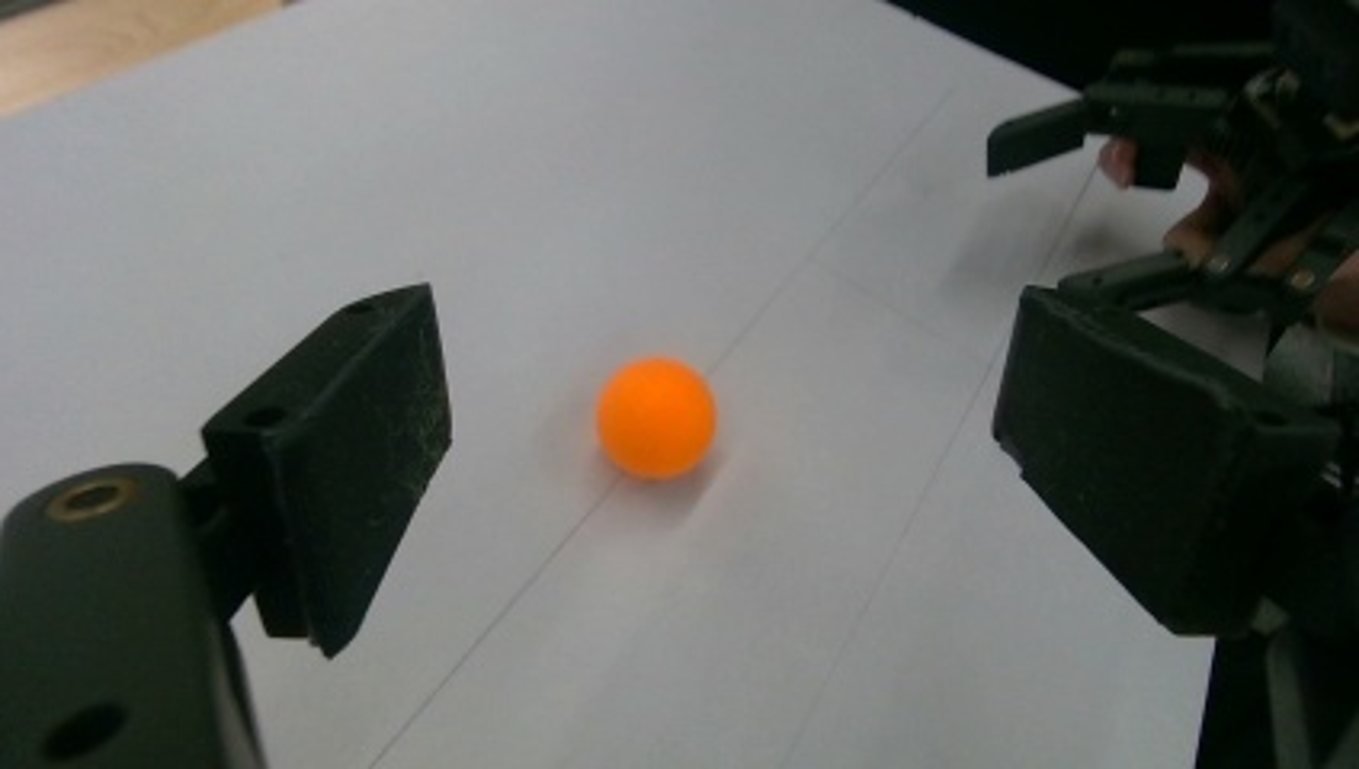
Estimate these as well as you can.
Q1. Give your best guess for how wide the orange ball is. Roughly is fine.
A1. ~38 mm

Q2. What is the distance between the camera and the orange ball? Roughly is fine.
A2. ~217 mm

